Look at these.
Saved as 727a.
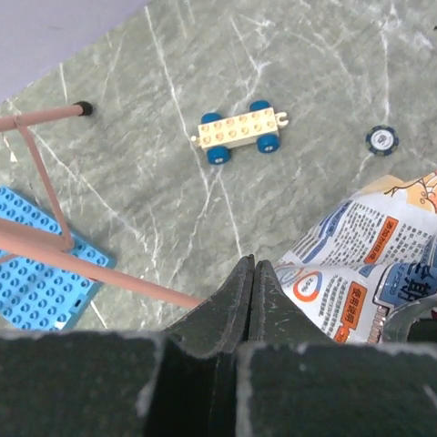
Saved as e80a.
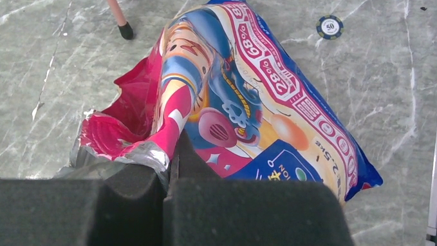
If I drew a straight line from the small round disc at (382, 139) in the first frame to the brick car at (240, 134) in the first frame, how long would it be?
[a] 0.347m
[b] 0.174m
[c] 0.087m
[b] 0.174m

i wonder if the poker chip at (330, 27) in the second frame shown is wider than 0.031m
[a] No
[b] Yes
[b] Yes

